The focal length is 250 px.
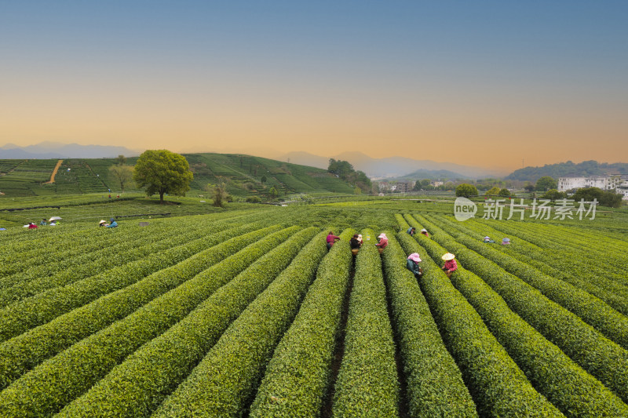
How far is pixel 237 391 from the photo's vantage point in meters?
6.86

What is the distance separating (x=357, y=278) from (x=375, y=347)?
6.00m

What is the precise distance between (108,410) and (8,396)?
250 centimetres

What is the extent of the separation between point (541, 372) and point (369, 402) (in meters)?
5.50

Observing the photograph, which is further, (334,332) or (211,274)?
(211,274)

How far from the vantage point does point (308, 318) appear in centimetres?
979

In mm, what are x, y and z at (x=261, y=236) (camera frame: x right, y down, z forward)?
(-4978, 2581, 23859)

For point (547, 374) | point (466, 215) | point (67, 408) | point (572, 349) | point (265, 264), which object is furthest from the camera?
point (466, 215)

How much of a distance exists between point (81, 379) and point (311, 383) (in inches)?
251

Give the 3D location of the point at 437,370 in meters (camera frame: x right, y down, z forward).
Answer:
(3.51, 4.59, 7.21)

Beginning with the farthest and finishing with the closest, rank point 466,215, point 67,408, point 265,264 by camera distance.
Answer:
point 466,215 > point 265,264 > point 67,408

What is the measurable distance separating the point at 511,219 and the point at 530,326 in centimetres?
5097

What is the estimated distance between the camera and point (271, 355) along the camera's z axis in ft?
28.7

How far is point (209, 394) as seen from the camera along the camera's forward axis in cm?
643

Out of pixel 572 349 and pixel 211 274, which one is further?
pixel 211 274

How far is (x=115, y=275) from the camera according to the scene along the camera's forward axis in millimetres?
13141

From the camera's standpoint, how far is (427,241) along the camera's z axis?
2308 centimetres

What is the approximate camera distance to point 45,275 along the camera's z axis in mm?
13547

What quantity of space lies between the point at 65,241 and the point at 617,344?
3071 centimetres

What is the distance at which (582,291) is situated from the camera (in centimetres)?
1284

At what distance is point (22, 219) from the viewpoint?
33.8m

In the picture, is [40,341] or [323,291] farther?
[323,291]

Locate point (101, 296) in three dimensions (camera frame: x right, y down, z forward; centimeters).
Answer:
(-944, 391, 1129)
